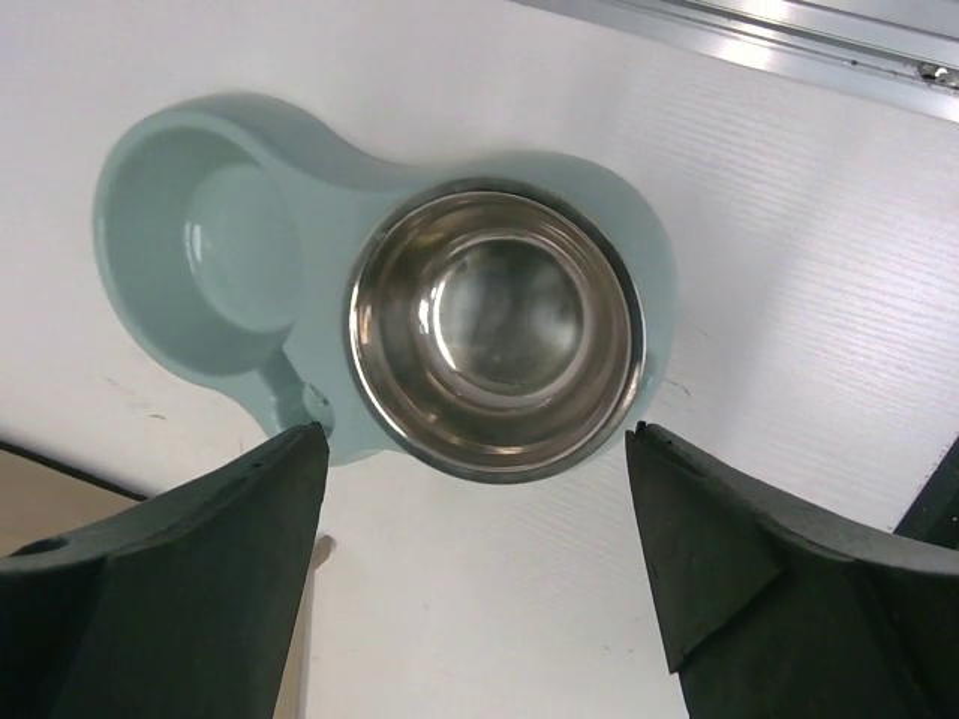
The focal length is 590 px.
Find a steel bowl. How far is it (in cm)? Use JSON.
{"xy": [495, 322], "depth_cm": 28.6}
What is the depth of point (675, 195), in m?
0.255
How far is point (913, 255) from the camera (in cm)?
23.4
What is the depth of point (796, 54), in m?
0.233
